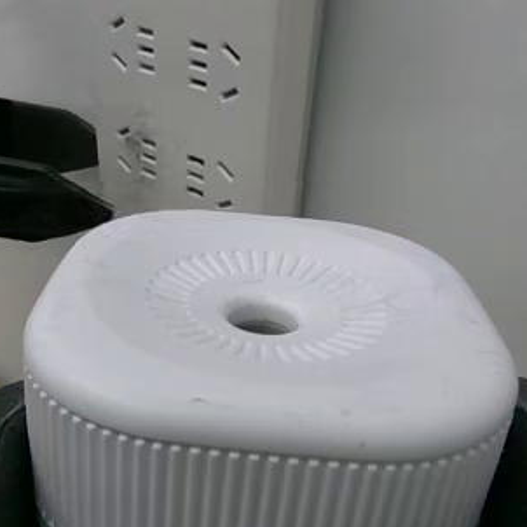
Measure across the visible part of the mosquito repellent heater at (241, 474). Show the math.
Real size ≈ 5.0 cm
Edge pixels: (34, 474), (492, 474)
Size in the image = 492 − 34 = 458 px
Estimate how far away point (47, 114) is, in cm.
31.2
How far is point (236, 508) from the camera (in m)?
0.067
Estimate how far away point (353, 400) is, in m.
0.067
